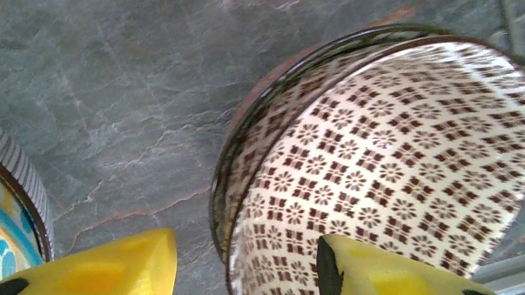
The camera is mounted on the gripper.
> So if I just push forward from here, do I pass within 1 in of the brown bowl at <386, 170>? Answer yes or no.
No
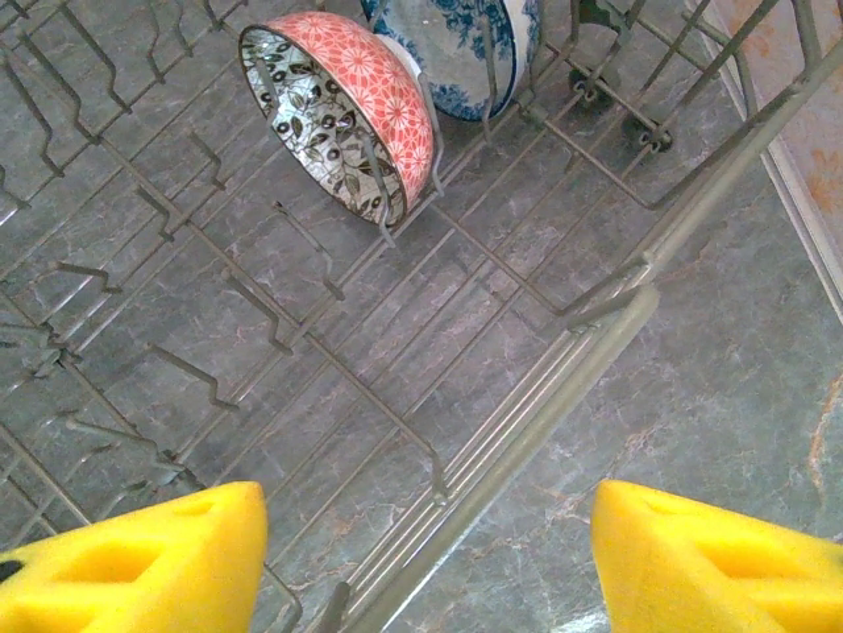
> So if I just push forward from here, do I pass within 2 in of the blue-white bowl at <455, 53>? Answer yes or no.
No
